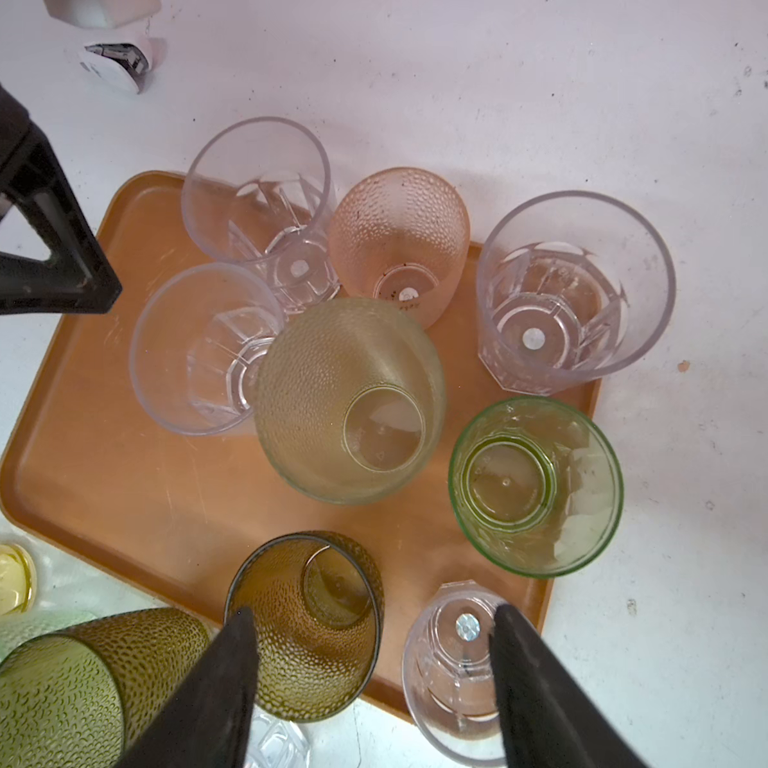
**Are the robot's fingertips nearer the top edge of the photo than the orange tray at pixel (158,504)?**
No.

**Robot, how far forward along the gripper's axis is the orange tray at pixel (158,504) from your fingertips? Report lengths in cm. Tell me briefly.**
17.1cm ahead.

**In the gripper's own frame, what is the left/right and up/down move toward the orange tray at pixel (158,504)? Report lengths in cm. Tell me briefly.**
Go 14.0cm to the left and 11.8cm down.

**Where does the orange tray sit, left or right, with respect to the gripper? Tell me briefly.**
That's left.

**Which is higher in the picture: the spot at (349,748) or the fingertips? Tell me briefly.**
The fingertips are higher in the picture.

